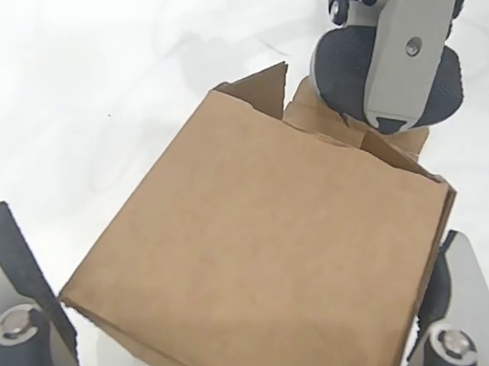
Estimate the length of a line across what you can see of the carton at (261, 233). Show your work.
Actual size ≈ 8.3 cm
Endpoints: (150, 169), (413, 321)
Size in pixels = √((413 - 150)² + (321 - 169)²) = 304 px
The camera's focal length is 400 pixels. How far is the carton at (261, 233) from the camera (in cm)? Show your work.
Distance = focal length × actual size / size in pixels = 400 × 8.3 / 304 = 10.9 cm
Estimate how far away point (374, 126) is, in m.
0.152
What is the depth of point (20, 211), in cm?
20.2
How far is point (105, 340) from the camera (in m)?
0.172
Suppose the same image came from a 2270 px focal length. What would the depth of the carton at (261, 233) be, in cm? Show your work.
Distance = focal length × actual size / size in pixels = 2270 × 8.3 / 304 = 62.0 cm
